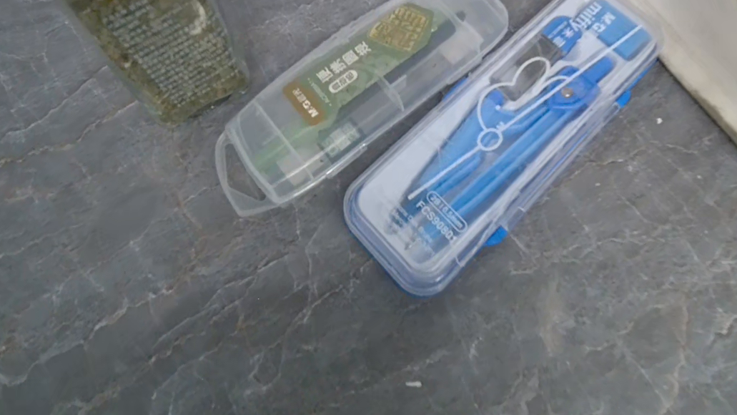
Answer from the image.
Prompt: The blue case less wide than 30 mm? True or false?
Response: False.

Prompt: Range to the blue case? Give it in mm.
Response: 178 mm.

